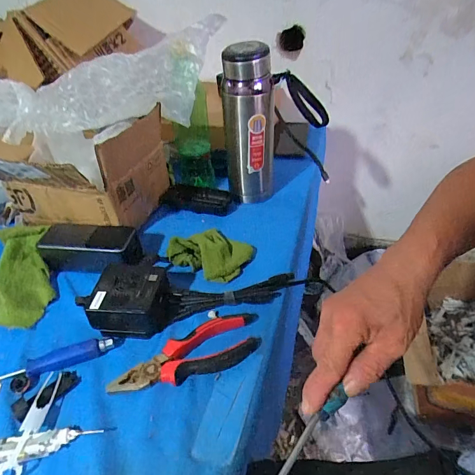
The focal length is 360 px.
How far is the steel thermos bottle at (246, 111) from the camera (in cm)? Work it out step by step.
Edges: (240, 42), (258, 201)
Physical size parallel to the image plane ≈ 25.4 cm
Apparent size = √((258 - 240)² + (201 - 42)²) = 160 px
Distance = focal length · physical size / apparent size = 360 · 25.4 / 160 = 57.1 cm
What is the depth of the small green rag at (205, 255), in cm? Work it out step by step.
Edges: (170, 237), (242, 270)
Physical size parallel to the image plane ≈ 11.3 cm
Apparent size = √((242 - 170)² + (270 - 237)²) = 79 px
Distance = focal length · physical size / apparent size = 360 · 11.3 / 79 = 51.5 cm
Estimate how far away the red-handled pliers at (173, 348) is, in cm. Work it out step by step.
Edges: (106, 390), (257, 316)
Physical size parallel to the image plane ≈ 18.4 cm
Apparent size = √((257 - 106)² + (390 - 316)²) = 168 px
Distance = focal length · physical size / apparent size = 360 · 18.4 / 168 = 39.4 cm
